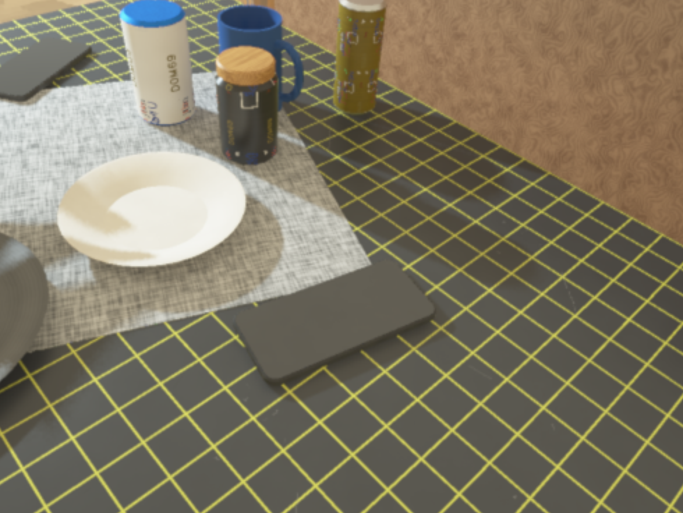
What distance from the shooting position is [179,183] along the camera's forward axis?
24.55 inches

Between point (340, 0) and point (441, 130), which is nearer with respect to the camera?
point (340, 0)

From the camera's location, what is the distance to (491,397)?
467 mm

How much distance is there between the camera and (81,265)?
54.0 cm

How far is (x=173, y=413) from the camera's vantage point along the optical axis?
0.440 m

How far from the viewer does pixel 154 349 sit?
0.480 m

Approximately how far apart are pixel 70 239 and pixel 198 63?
0.384 m

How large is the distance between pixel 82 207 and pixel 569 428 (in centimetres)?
46.4

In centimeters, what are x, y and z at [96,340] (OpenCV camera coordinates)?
(-19.2, 6.6, 48.3)

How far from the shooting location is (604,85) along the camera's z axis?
0.785 meters

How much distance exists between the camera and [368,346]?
491 millimetres

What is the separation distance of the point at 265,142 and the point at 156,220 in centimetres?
14.3

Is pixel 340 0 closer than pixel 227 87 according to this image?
No

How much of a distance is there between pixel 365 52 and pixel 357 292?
313mm

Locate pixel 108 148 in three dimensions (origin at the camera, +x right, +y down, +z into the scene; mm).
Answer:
(-254, -118, 670)

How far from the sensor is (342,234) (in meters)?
0.592
